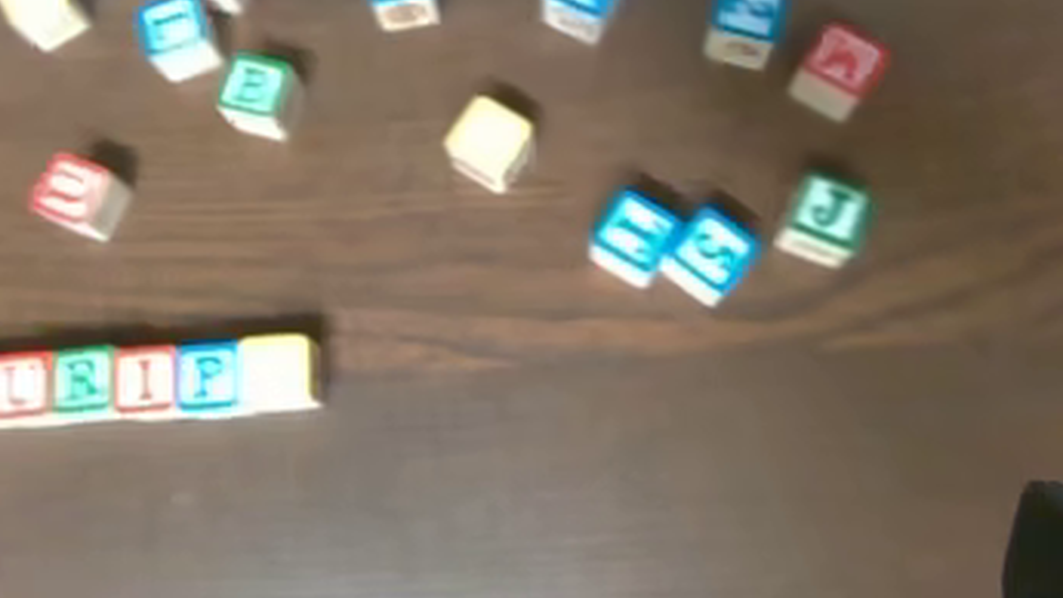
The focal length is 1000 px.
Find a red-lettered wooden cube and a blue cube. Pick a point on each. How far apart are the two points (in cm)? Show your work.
Red-lettered wooden cube: at (84, 198), depth ≈ 48.4 cm
Blue cube: at (639, 229), depth ≈ 45.1 cm
Difference across the image ≈ 26.3 cm
Depth difference = 48.4 − 45.1 = 3.3 cm
Straight-line distance = √(difference across the image² + depth difference²) = √(26.3² + 3.3²) = 26.5 cm
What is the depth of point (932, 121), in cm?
48.3
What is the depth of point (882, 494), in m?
0.44
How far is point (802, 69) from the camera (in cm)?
46.7
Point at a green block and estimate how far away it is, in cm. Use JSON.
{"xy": [84, 368], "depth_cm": 46.0}
